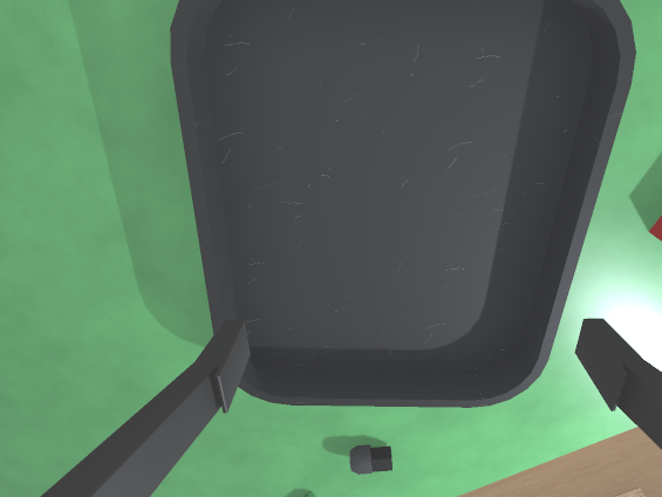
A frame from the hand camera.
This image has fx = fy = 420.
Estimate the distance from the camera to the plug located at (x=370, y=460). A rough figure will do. 36 cm
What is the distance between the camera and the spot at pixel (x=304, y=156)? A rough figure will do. 25 cm
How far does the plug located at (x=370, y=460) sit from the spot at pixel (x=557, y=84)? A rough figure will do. 31 cm
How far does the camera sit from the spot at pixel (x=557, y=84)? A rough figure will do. 22 cm
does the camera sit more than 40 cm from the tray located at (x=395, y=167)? nope
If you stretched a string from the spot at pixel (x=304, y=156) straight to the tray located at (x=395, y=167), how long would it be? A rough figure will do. 5 cm
